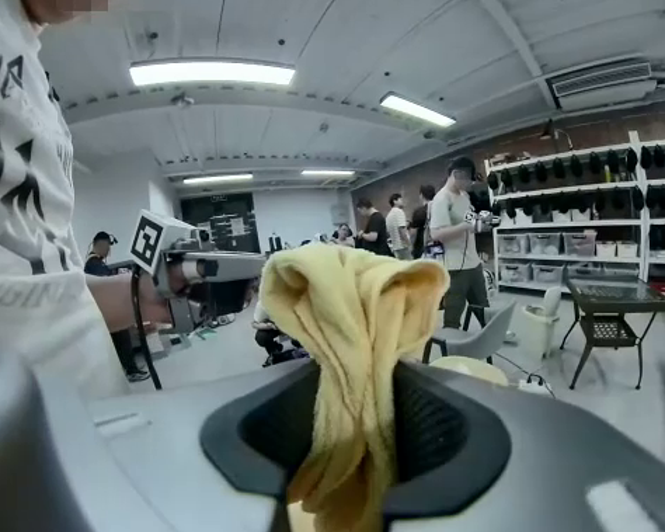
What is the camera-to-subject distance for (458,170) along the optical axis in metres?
1.37

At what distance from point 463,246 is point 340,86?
2.25m

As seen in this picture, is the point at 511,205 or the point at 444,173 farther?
the point at 444,173

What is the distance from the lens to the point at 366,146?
3982mm

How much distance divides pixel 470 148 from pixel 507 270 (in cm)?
232.0

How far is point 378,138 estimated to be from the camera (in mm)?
3611

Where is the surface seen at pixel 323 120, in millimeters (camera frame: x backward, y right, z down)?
(-2786, -185, -2181)

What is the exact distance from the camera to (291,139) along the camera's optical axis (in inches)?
131.43

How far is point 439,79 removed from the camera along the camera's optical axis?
1795 millimetres

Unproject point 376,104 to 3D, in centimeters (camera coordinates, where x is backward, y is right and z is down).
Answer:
(-243.4, 56.1, -224.2)

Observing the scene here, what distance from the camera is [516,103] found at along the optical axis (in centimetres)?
192.1

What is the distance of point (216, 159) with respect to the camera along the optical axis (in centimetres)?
352.8

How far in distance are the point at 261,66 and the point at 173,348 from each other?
352.8 centimetres

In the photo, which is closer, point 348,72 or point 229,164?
point 348,72

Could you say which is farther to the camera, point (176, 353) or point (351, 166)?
point (351, 166)

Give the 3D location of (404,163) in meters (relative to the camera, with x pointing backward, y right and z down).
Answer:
(-4.474, 1.671, -2.429)

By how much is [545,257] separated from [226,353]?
14.237ft

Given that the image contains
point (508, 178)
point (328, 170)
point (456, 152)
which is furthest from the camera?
point (328, 170)

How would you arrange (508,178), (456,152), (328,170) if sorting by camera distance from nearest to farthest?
(508,178)
(456,152)
(328,170)

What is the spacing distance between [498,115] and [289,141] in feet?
12.00

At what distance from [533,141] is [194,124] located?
193.20 inches

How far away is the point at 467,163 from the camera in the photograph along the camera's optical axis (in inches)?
52.45

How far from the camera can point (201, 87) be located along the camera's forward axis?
160.1cm
